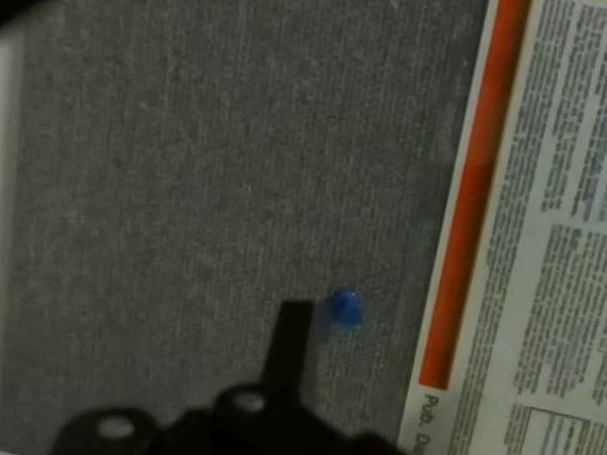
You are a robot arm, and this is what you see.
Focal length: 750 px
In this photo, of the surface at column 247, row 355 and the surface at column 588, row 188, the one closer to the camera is the surface at column 588, row 188.
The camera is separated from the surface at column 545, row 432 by 233 millimetres.
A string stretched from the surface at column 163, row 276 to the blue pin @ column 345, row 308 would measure 63 millimetres.
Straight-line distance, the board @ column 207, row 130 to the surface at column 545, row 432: 144 millimetres.
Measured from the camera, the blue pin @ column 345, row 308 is 233 millimetres away.
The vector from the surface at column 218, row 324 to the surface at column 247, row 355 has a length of 14 millimetres.
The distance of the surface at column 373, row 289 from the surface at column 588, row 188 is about 73 millimetres.
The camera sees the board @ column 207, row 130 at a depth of 238 millimetres.
